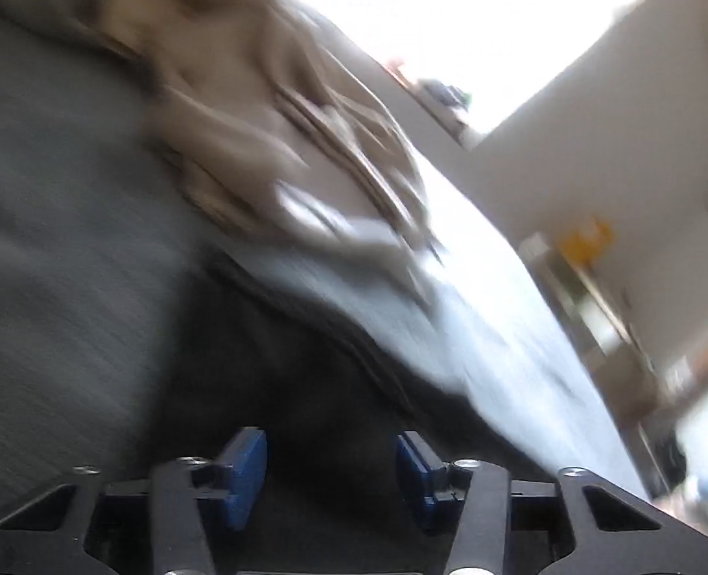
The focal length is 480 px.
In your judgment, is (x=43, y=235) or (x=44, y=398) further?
(x=43, y=235)

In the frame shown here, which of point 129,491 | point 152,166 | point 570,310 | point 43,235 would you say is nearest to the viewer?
point 129,491

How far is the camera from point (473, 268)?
2.498ft

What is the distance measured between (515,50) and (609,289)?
1.356 meters

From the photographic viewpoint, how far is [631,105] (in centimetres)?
202.2

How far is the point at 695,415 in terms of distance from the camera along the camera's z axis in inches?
66.16

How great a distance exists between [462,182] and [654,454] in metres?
1.459

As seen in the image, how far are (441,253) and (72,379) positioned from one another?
1.865ft

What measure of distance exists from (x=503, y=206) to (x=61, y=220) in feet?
7.539

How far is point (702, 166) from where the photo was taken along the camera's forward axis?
215.9cm

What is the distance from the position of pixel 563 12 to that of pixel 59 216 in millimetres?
2830

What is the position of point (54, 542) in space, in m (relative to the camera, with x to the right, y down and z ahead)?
(-0.047, 0.039, 0.058)

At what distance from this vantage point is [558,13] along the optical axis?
2209 mm

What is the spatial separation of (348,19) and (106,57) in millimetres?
2301

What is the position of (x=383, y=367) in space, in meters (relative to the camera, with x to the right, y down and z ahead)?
(0.015, 0.040, 0.244)

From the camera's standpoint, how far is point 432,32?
90.02 inches

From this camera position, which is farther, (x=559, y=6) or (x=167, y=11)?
(x=559, y=6)

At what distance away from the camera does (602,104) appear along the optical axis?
2020 mm

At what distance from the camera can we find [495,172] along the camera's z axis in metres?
2.194

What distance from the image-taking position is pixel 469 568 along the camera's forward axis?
6.3 centimetres

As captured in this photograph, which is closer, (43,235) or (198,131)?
(43,235)

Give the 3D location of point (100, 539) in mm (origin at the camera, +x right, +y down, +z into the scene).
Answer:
(-45, 44, 70)

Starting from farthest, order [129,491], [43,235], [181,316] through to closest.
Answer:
[181,316], [43,235], [129,491]
